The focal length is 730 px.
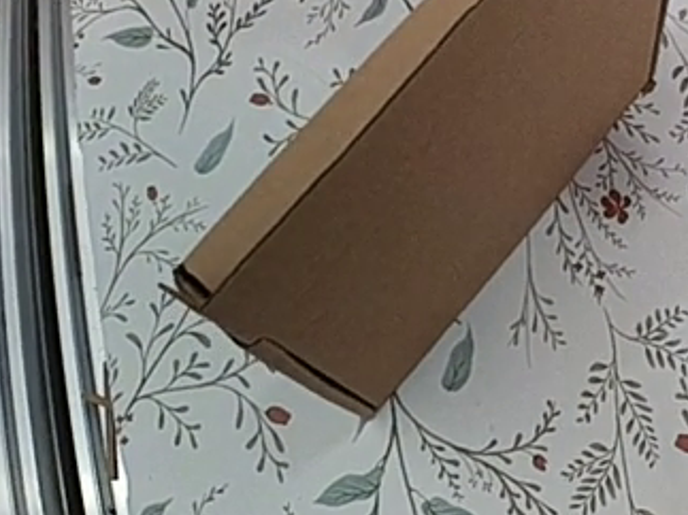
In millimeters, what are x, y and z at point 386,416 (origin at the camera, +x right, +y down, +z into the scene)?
(17, 64, 289)

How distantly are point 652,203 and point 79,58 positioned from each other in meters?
0.314

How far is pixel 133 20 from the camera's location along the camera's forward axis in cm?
39.1

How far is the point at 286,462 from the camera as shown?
292mm

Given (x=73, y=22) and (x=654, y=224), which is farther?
(x=73, y=22)

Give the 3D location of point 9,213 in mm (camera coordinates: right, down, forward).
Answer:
(-183, -26, 370)

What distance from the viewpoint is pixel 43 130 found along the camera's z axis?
1.267 feet

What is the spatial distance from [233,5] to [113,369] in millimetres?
202

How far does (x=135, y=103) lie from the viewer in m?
0.370

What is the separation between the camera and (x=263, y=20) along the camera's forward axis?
1.204 feet

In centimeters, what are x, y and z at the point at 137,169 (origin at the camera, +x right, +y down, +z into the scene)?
(-10.4, -4.5, 35.6)

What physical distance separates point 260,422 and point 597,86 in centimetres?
19.1

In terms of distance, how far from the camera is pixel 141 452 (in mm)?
308

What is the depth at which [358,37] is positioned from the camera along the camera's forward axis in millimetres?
350

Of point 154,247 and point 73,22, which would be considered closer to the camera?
point 154,247

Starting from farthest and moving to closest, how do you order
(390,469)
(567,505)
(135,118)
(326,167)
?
(135,118) → (390,469) → (567,505) → (326,167)

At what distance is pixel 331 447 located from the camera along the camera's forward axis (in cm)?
29.0

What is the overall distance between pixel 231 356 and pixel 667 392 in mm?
184

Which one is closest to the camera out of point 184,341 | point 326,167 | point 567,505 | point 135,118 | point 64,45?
point 326,167

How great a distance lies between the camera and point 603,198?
0.297 metres

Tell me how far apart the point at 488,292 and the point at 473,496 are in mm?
83

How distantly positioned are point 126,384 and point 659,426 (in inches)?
9.12

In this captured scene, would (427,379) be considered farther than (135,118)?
No
